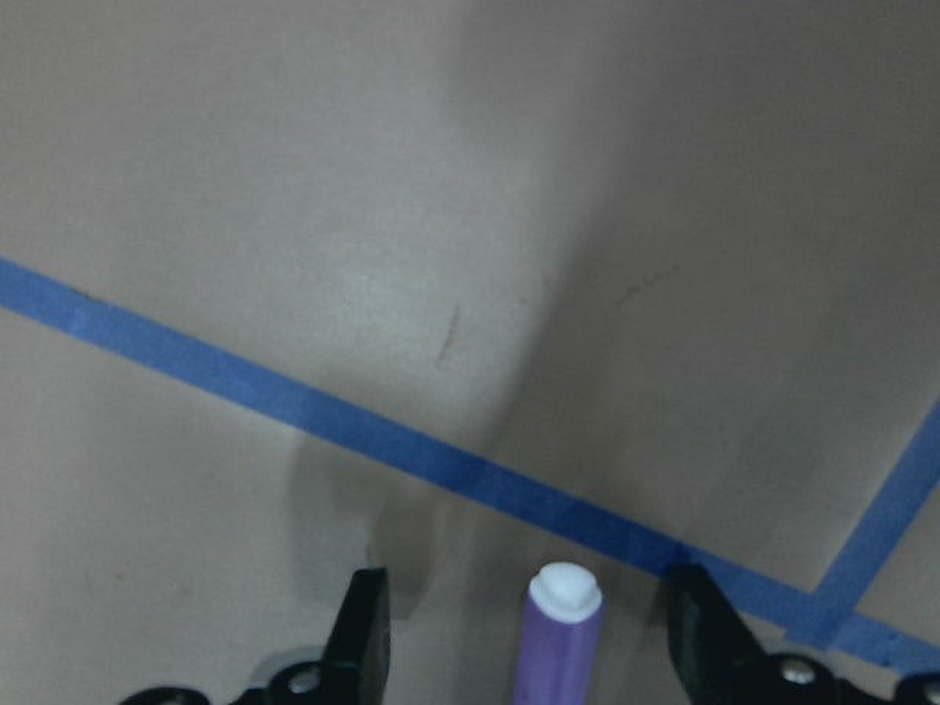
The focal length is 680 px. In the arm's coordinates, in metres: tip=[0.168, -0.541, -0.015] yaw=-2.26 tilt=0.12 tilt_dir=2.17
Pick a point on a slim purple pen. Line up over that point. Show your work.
Slim purple pen: at (563, 601)
Spot straight below the gripper: (526, 599)
Offset right in the picture ≈ 0.007 m
Offset up in the picture ≈ 0.011 m
Picture right, in the arm's axes = (cos(yaw), sin(yaw)) = (cos(-2.26), sin(-2.26)) = (-0.636, -0.772)
Picture up, in the arm's axes = (-sin(yaw), cos(yaw)) = (0.772, -0.636)
Move = offset right × picture right + offset up × picture up = 0.007 × (-0.636, -0.772) + 0.011 × (0.772, -0.636) = (0.004, -0.012) m
New position = tip + move = (0.168, -0.541) + (0.004, -0.012) = (0.172, -0.553) m
Length of the move = √(0.004² + (-0.012)²) = 0.013 m
Lined up already (within 0.02 m)? 0.013 < 0.02, so yes
